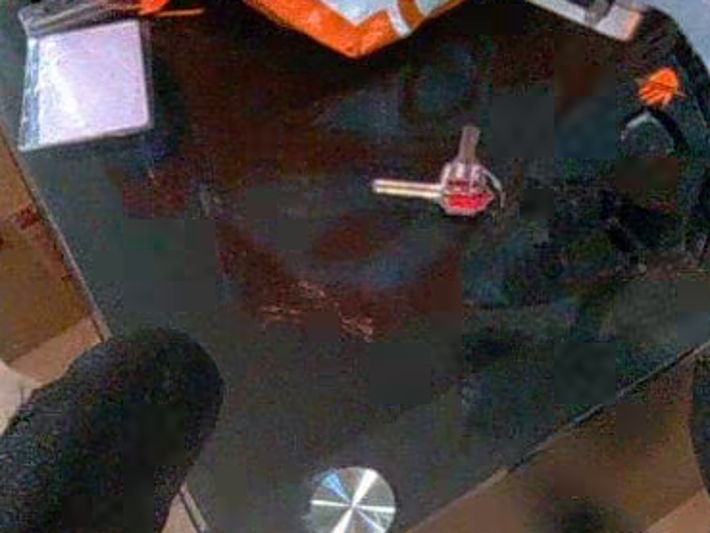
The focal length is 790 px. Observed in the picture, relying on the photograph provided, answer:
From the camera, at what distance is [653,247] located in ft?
0.76

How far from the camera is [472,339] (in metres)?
0.30

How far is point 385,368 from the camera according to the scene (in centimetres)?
29.8

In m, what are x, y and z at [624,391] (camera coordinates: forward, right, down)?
(0.288, 0.101, 0.047)

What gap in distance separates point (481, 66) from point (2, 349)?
2.744ft

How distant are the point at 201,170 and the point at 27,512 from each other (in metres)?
0.31

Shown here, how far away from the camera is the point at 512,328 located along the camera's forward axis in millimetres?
304

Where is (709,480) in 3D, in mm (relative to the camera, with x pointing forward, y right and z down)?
(94, 44, 26)

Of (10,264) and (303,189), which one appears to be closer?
(303,189)

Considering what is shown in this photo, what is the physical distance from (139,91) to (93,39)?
49 millimetres

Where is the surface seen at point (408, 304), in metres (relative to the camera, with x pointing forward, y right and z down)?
(0.312, 0.021, 0.016)

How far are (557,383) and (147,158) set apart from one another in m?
0.21

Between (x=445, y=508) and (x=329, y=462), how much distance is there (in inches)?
1.74

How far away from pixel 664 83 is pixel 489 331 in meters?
0.12

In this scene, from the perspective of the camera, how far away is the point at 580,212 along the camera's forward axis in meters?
0.25

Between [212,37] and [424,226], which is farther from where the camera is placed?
[212,37]

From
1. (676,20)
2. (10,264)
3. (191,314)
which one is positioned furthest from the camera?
(10,264)

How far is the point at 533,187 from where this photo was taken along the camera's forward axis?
29.1cm

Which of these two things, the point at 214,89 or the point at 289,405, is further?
the point at 214,89

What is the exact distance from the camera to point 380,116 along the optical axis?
0.37 m

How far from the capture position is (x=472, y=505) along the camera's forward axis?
28.1cm

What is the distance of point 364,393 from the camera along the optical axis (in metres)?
0.29

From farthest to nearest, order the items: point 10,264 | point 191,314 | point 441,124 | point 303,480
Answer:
point 10,264 → point 441,124 → point 191,314 → point 303,480
